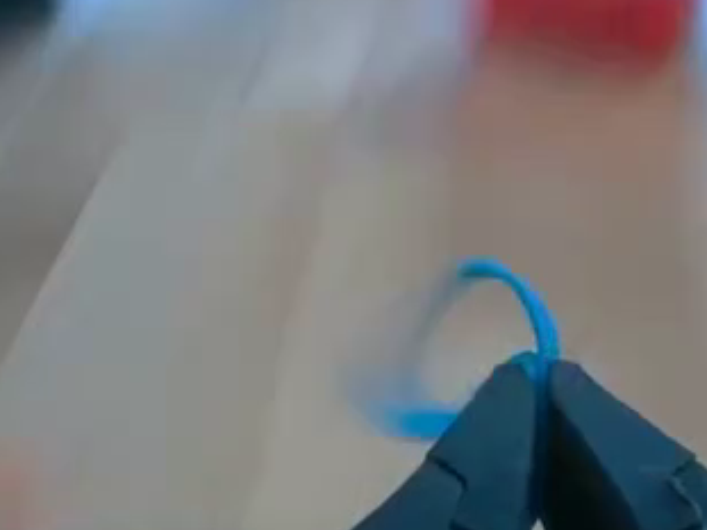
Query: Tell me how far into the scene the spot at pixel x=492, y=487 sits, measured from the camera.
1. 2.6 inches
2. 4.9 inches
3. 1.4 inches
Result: 1
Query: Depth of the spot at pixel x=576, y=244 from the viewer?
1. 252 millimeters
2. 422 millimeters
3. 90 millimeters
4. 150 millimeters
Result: 1
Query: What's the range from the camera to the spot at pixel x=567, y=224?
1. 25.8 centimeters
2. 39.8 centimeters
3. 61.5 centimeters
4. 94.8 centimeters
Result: 1
